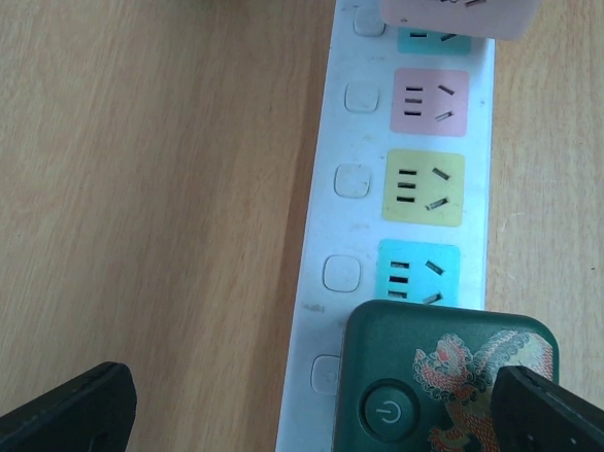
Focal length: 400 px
Would a 6 centimeters forward shift leave the gripper's fingertips short of the small white button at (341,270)? True or false?

true

what move in the camera's directions, left/right, up/down and forward/back, gets the white power strip at (356,195) to where the small white button at (341,270) is? I need it in centimeters. No need to be exact.

left by 1 centimeter, down by 3 centimeters and back by 1 centimeter

